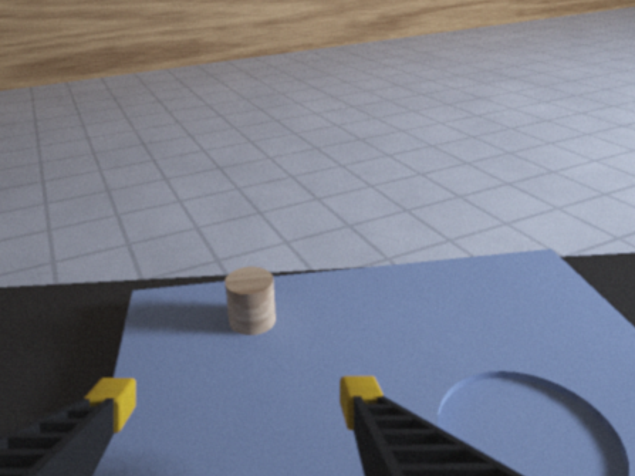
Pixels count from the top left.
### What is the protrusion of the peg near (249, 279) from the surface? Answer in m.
0.02 m

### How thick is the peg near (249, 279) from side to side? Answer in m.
0.02 m

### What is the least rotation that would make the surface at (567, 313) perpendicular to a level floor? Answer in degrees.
90°

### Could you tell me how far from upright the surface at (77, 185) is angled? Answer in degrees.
90°

